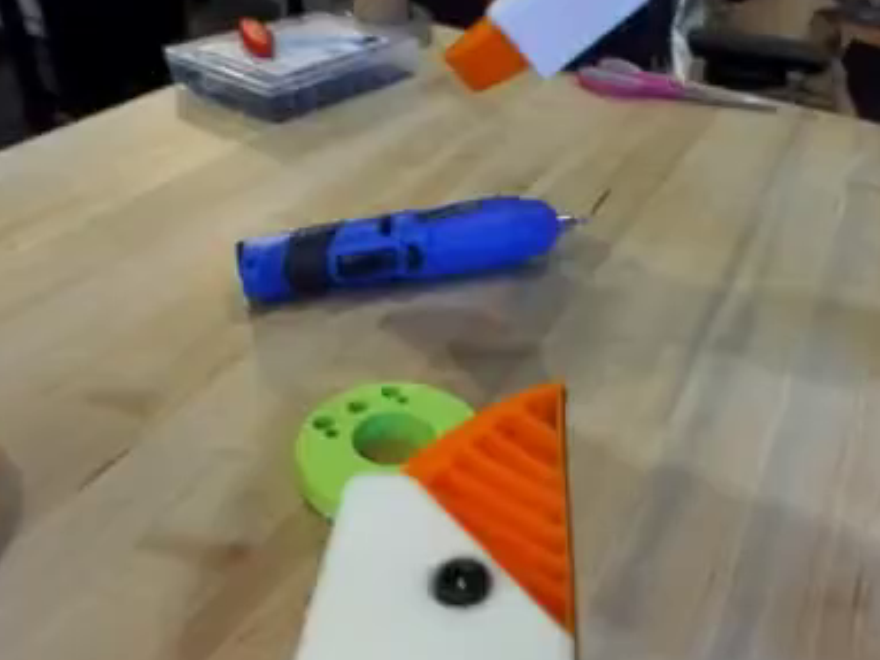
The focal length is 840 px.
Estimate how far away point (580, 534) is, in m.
0.38
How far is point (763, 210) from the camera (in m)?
0.68
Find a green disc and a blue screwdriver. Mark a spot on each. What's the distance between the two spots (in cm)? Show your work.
Green disc: at (382, 419), depth ≈ 40.6 cm
Blue screwdriver: at (479, 235), depth ≈ 52.5 cm
Offset in the image plane ≈ 11.5 cm
Depth offset = 52.5 - 40.6 = 11.9 cm
Distance = √(offset in the image plane² + depth offset²) = √(11.5² + 11.9²) = 16.5 cm
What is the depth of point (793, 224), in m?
0.66
